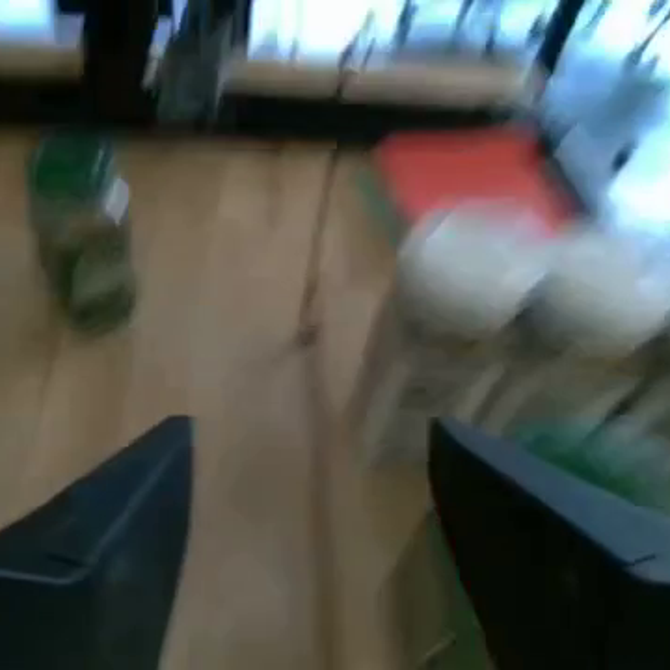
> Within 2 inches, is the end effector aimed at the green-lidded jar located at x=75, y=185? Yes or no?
No.
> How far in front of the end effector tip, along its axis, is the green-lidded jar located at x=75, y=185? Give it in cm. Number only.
19.9
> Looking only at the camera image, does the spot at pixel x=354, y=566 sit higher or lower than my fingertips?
Lower.
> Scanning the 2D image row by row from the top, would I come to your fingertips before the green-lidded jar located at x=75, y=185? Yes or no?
No.
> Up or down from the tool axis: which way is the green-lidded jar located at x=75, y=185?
up
